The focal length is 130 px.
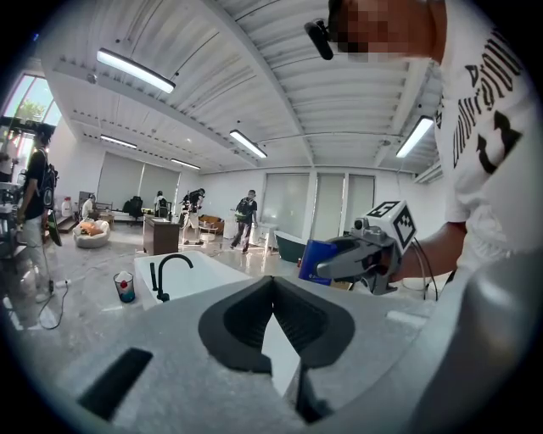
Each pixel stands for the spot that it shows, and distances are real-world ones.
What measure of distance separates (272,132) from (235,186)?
2772 millimetres

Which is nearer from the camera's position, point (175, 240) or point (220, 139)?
point (175, 240)

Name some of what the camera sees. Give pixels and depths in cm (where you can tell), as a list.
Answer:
- small cup [124, 287]
- tub [204, 275]: 115.9 cm
- bottle [316, 262]: 17.9 cm
- faucet [159, 280]: 55.1 cm

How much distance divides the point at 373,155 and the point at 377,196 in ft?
3.612

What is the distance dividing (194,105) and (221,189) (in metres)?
3.578

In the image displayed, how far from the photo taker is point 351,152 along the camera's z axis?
269.6cm

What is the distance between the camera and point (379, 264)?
0.157 meters

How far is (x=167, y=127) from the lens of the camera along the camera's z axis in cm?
225.4

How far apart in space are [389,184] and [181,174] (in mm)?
7594

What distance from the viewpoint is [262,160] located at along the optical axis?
415.4cm

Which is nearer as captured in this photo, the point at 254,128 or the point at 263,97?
the point at 263,97

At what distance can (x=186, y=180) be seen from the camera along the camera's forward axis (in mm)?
5019

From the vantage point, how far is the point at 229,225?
14.882 feet

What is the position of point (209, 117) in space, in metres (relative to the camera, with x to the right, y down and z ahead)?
(-1.253, -1.967, 2.077)

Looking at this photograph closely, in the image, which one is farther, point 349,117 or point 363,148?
point 363,148

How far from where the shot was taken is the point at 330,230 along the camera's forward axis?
3.506m

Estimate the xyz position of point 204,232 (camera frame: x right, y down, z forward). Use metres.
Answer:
(-2.262, 0.628, 4.013)

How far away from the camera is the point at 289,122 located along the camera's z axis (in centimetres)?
189.1
